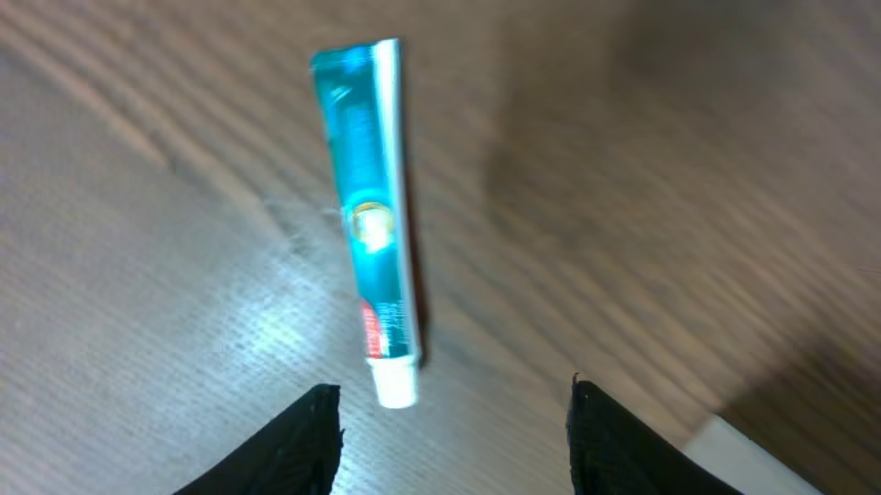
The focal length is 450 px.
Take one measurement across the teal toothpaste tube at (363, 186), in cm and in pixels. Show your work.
Real size ≈ 15.2 cm
Opposite edges: (354, 45), (379, 402)
Apparent size = √((379 − 354)² + (402 − 45)²) = 358 px
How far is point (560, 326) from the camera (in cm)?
19.9
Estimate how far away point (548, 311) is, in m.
0.20
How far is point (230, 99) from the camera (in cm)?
18.0
